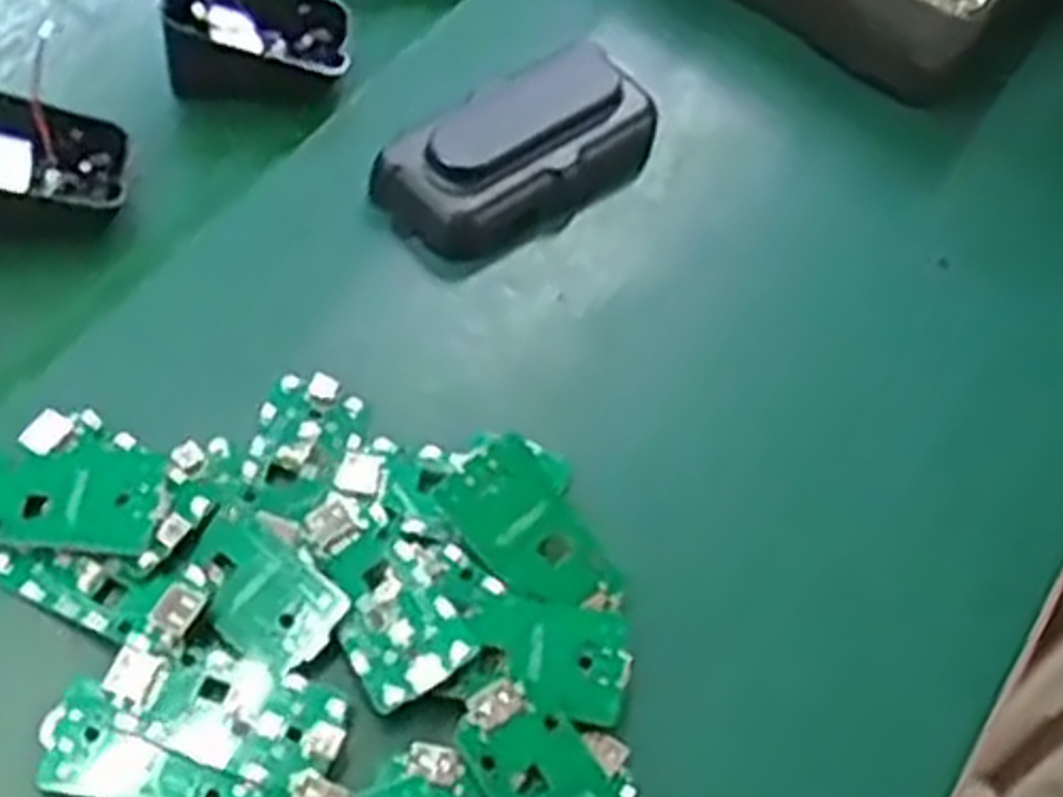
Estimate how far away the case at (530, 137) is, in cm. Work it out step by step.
Opposite edges: (395, 229), (641, 85)
Actual size ≈ 10.1 cm
Apparent size = sqrt((641 - 395)^2 + (229 - 85)^2) = 285 px
Focal length ≈ 1390 px
Depth = focal length * actual size / apparent size = 1390 * 10.1 / 285 = 49.3 cm
